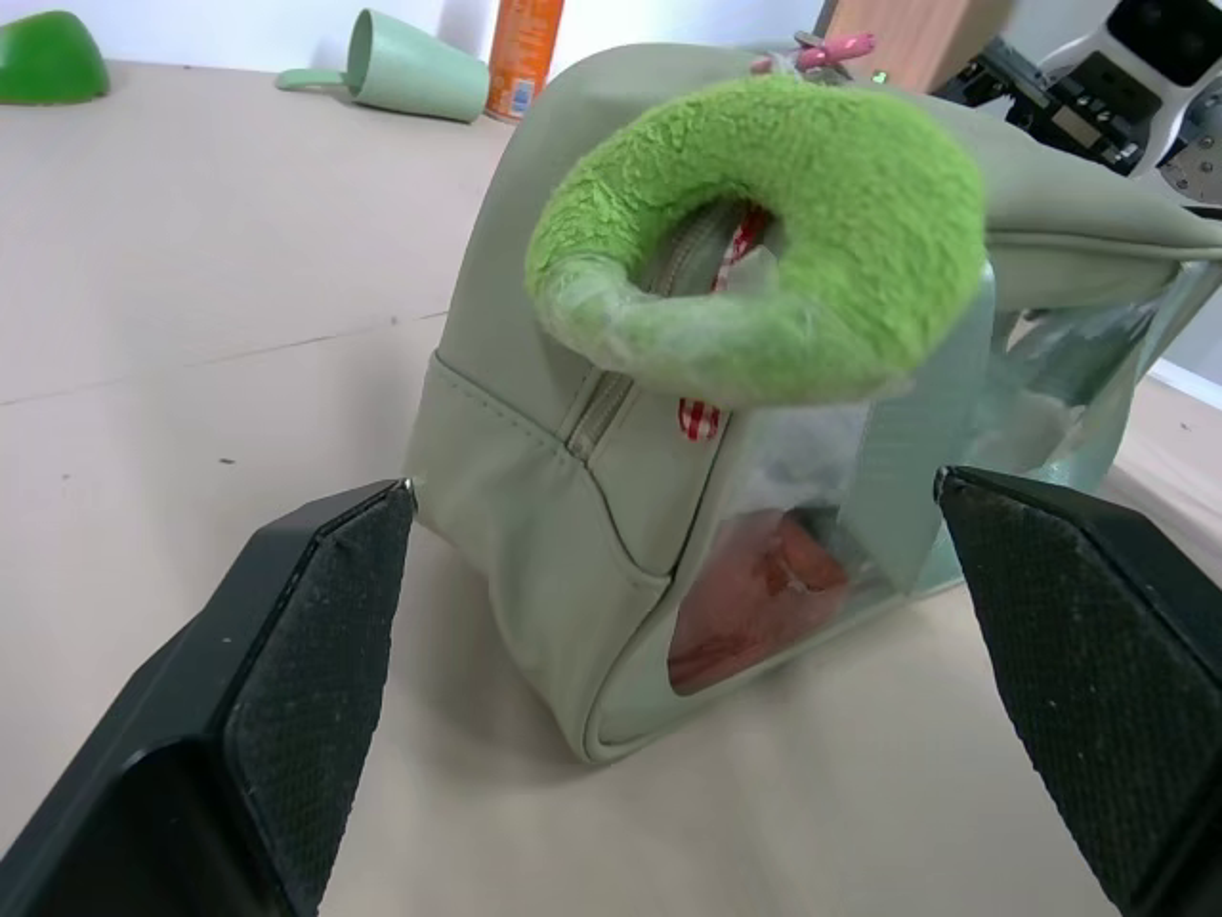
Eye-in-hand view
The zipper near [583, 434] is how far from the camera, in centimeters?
Roughly 15.1 centimeters
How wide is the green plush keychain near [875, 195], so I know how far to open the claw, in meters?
Roughly 0.069 meters
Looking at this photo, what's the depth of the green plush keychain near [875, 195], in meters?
Roughly 0.100 meters
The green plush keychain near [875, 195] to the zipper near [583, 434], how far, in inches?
Roughly 2.8 inches
